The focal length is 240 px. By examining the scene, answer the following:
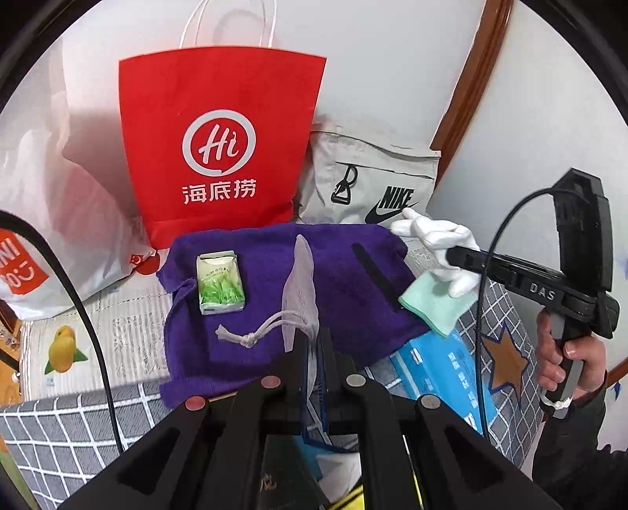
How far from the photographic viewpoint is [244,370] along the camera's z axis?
9.24 inches

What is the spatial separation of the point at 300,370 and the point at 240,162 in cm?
25.5

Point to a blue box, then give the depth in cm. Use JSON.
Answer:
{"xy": [440, 377], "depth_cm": 22.5}

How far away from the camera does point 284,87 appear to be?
0.205 meters

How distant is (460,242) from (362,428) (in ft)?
0.630

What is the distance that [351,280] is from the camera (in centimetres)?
35.5

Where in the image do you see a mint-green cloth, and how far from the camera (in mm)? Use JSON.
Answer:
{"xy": [436, 302], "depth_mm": 227}

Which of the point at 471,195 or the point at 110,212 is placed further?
the point at 471,195

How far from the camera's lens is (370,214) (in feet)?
1.303

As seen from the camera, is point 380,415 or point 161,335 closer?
point 380,415

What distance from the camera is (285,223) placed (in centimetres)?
35.0

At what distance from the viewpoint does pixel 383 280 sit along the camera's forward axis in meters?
0.370

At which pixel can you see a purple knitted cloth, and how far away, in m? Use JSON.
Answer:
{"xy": [275, 275], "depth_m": 0.327}

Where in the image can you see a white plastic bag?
(47, 220)

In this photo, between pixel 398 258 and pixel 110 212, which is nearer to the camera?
pixel 110 212

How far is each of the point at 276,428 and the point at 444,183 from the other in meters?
0.784

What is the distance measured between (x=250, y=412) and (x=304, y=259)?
0.114 metres

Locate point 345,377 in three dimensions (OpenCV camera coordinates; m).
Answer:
(0.013, 0.037, 0.080)

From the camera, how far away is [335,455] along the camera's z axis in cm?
19.0

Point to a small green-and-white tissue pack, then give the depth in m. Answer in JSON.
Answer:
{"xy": [221, 283], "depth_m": 0.263}

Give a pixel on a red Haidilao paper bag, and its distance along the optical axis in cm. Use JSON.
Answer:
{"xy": [220, 145], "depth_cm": 23.2}

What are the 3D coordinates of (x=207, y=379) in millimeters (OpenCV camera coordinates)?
(-90, 93, 182)

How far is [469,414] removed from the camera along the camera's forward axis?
19.5 cm
